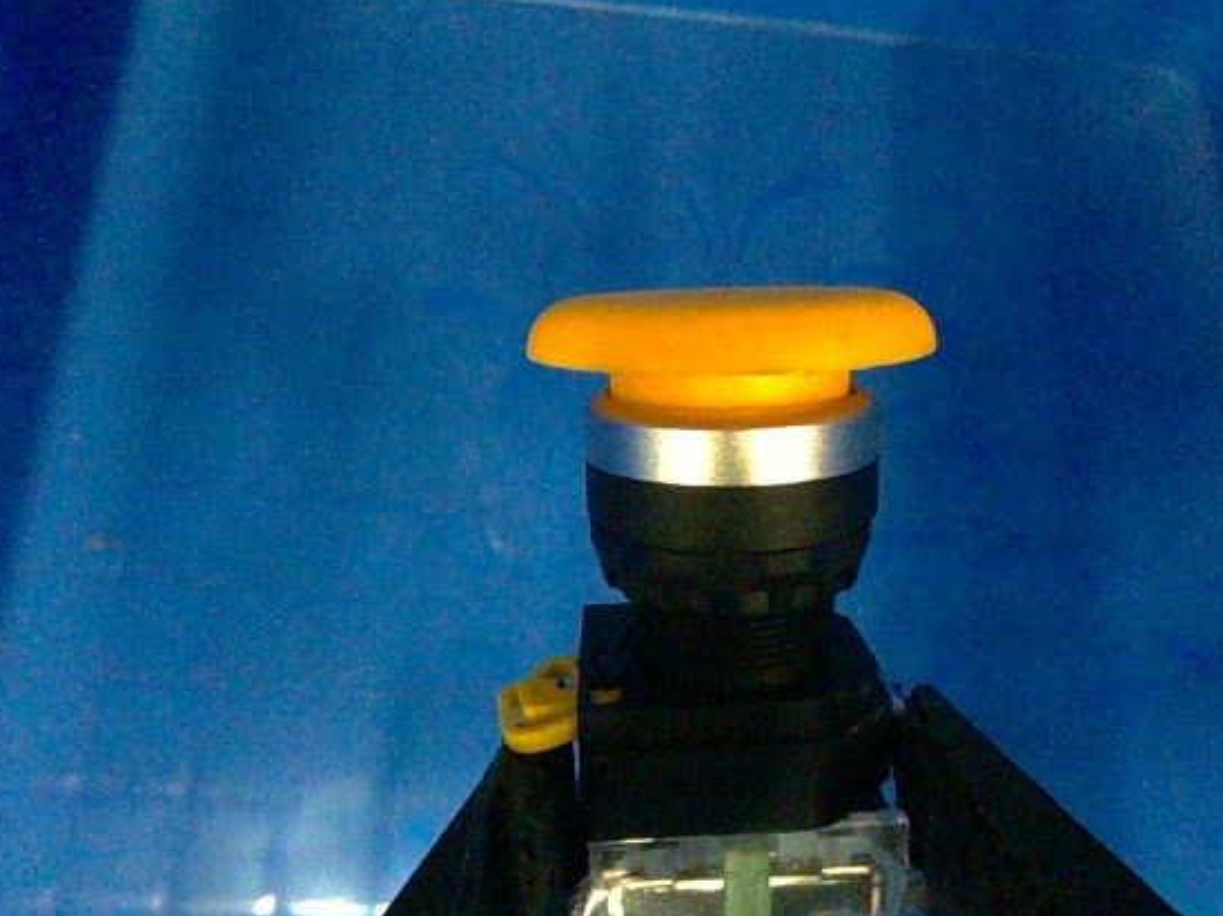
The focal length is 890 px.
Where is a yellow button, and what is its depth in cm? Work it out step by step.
Position in the image: (762, 346)
Edges: (529, 347), (934, 347)
Size in the image = 934 - 529 = 405 px
True size ≈ 3.7 cm
Distance = focal length · true size / size in the image = 890 · 3.7 / 405 = 8.1 cm
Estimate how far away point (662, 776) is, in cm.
8.4
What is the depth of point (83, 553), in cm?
20.4
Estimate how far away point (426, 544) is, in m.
0.211
